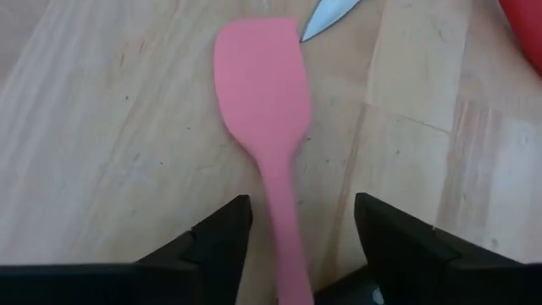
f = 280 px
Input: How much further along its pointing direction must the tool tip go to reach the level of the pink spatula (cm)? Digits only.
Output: 1.3
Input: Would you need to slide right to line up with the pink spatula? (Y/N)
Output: N
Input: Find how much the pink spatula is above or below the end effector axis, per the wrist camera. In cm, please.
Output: up 4.7
